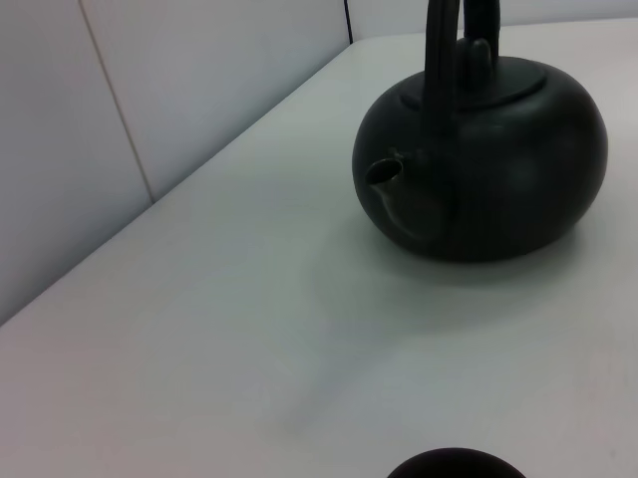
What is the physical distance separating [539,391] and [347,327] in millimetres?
97

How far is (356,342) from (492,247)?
3.30 inches

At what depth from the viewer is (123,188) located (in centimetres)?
46.7

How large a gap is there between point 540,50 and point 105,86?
1.384ft

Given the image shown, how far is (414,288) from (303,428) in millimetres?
104

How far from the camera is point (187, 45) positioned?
0.514 metres

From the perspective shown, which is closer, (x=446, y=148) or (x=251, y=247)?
(x=446, y=148)

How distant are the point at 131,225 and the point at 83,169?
0.175 ft

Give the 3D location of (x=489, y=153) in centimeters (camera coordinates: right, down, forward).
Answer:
(8.2, -4.1, 28.3)

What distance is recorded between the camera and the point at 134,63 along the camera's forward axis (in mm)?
463

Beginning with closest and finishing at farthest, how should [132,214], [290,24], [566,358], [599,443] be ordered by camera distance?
1. [599,443]
2. [566,358]
3. [132,214]
4. [290,24]

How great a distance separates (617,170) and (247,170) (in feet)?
0.895

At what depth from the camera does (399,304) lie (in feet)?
1.043

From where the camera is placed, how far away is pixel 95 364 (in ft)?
1.066

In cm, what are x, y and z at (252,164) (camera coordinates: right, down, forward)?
(-5.0, -6.5, 51.2)

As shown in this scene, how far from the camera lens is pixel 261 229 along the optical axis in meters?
0.415

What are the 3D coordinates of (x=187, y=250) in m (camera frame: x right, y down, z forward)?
(-0.084, 0.006, 0.411)

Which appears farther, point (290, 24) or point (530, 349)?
point (290, 24)

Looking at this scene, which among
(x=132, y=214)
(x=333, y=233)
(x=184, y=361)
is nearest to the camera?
(x=184, y=361)

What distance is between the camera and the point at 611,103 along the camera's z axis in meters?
0.474

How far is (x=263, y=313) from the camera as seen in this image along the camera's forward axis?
1.098ft

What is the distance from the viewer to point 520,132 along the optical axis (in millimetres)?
285

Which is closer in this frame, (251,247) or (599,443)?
(599,443)
